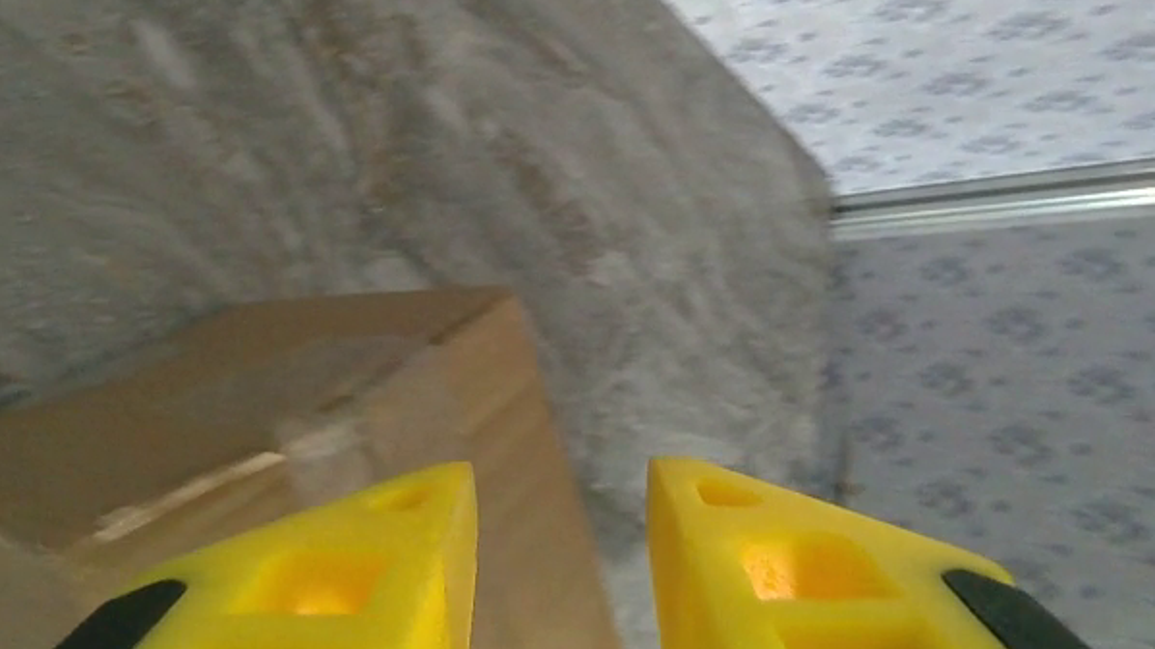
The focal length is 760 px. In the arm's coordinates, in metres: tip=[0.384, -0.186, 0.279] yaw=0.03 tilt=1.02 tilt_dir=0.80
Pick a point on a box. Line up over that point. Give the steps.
Box: at (277, 406)
Going straight down, the gripper lands at: (135, 432)
Gap right in the image ≈ 0.022 m
Gap up in the image ≈ 0.006 m
Image right, in the arm's axes = (cos(yaw), sin(yaw)) = (cos(0.03), sin(0.03)) = (1.000, 0.030)
Image up, in the arm's axes = (-sin(yaw), cos(yaw)) = (-0.030, 1.000)
Move = gap right × image right + gap up × image up = 0.022 × (1.000, 0.030) + 0.006 × (-0.030, 1.000) = (0.022, 0.007) m
Target = tip + move = (0.384, -0.186) + (0.022, 0.007) = (0.406, -0.179) m
Distance to move = √(0.022² + 0.007²) = 0.023 m
Lined up already (within 0.02 m)? 0.023 ≥ 0.02, so no
